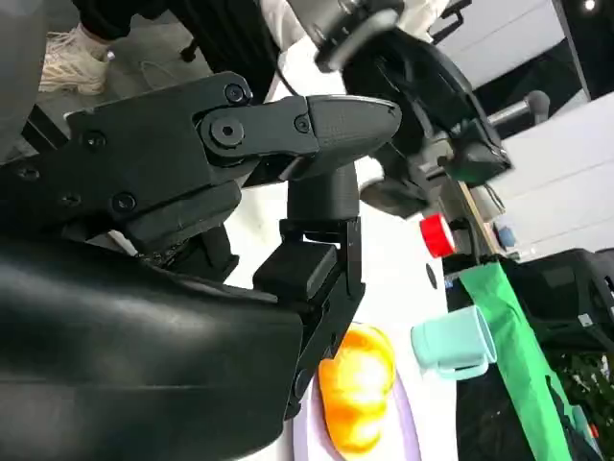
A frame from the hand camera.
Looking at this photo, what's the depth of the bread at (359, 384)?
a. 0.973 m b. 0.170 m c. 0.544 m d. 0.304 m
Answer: d
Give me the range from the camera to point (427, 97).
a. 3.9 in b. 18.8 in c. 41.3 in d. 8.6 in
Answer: d
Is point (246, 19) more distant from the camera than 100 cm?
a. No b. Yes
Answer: a
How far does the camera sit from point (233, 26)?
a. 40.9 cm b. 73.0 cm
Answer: b
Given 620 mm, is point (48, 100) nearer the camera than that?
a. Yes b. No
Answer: b
